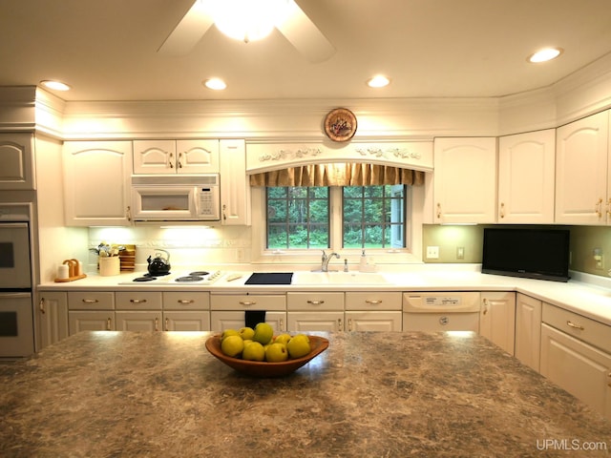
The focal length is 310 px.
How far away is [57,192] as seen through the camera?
265cm

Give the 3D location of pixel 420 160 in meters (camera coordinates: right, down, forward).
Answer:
(0.98, -0.58, 2.69)

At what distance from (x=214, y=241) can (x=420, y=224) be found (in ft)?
6.42

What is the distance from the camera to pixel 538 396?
86 cm

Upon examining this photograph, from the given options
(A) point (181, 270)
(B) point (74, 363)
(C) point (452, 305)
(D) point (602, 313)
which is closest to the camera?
(B) point (74, 363)

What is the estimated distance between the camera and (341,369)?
103cm

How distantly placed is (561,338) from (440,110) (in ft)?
6.11

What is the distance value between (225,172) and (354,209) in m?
1.26

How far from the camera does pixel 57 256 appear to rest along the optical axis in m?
2.62

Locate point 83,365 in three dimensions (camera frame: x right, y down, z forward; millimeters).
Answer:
(-743, 458, 1054)

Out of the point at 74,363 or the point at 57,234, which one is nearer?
the point at 74,363

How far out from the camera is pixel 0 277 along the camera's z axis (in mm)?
2447

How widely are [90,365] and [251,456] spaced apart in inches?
28.7

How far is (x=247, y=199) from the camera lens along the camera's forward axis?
109 inches

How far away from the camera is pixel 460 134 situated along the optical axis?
8.68ft

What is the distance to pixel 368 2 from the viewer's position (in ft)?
4.62

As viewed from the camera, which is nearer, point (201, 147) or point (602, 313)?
point (602, 313)

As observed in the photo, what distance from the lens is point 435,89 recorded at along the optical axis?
2418mm

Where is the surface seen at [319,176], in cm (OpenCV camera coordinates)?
(13, -48, 285)

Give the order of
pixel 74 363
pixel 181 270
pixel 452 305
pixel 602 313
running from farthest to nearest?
pixel 181 270
pixel 452 305
pixel 602 313
pixel 74 363

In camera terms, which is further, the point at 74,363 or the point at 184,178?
the point at 184,178

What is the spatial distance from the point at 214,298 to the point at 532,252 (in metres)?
2.58

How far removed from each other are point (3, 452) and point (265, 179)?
94.5 inches
